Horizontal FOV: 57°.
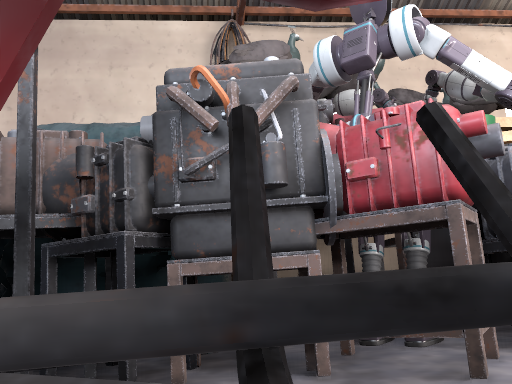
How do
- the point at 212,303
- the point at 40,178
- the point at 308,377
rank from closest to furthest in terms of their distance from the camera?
the point at 212,303 → the point at 308,377 → the point at 40,178

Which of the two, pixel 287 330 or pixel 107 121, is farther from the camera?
pixel 107 121

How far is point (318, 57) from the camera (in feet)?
7.213

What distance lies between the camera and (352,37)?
2064mm

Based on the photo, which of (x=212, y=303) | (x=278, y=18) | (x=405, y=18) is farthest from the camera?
(x=278, y=18)

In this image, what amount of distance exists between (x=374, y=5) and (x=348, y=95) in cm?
51.2

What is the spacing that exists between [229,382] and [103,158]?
0.815 meters

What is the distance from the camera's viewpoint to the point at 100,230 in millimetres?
1572

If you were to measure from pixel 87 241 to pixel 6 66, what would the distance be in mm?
1398

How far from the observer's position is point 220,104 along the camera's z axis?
5.176 ft

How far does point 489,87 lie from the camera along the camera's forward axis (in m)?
1.976

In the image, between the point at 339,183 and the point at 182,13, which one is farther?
the point at 182,13

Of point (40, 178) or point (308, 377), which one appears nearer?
point (308, 377)

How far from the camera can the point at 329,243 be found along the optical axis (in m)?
1.559

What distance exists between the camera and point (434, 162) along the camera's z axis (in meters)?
1.362

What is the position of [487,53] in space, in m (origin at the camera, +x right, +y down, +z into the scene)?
(2.809, -1.680, 5.729)

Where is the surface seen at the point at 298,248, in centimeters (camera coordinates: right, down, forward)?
(13.3, 17.7, 148.0)

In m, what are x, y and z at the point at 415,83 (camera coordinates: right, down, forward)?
(1.864, -1.268, 5.519)

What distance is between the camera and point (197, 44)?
17.216ft

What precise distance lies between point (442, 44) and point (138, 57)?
152.06 inches

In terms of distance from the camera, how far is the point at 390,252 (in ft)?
16.694

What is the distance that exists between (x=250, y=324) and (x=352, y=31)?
2050 mm

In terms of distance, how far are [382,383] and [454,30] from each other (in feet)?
18.149
